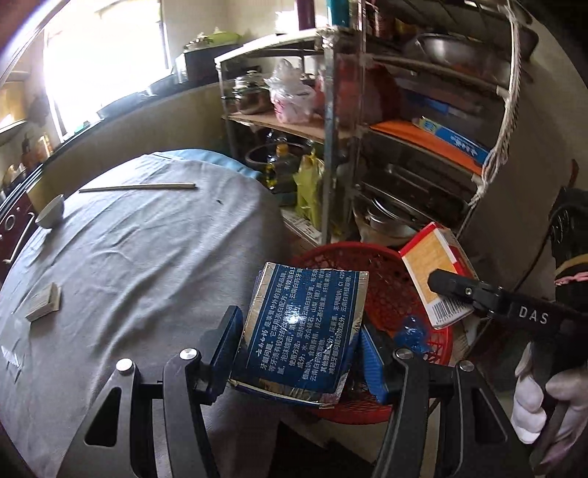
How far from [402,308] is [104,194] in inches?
27.30

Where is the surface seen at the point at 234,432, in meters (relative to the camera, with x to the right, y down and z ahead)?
(-0.045, 0.136, 0.127)

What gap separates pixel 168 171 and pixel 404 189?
0.62m

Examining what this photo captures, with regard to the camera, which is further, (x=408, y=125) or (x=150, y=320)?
(x=408, y=125)

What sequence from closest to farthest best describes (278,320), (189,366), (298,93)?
(189,366), (278,320), (298,93)

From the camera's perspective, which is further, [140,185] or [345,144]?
[345,144]

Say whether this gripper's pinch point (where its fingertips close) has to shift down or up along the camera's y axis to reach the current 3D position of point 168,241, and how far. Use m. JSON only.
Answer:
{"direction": "up", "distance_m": 0.050}

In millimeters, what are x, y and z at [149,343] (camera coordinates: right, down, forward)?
(-138, 88, 172)

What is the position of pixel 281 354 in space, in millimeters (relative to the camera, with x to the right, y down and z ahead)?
(-5, 47, 97)

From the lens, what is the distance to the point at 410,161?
2.549 feet

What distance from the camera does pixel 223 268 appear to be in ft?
0.74

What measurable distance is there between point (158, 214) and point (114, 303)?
0.17 m

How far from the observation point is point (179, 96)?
109.6 cm

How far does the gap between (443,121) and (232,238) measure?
0.60 m

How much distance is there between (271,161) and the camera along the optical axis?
83.1cm

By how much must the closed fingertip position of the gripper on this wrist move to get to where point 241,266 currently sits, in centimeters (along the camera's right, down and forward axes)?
(-5.3, -2.1, 9.7)

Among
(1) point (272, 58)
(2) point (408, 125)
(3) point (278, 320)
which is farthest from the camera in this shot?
(1) point (272, 58)

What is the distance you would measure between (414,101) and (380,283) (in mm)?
559

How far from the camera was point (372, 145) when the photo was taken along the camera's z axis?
2.724 feet

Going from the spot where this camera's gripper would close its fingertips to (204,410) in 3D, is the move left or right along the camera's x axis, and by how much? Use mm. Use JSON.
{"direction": "left", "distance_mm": 69}

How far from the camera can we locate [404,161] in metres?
0.80

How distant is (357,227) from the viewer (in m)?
0.71

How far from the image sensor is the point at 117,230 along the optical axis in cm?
29.7

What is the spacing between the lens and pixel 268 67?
118.2 centimetres

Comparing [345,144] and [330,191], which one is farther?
[330,191]

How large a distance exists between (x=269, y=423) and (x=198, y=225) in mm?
250

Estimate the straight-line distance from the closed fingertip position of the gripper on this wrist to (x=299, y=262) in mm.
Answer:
176
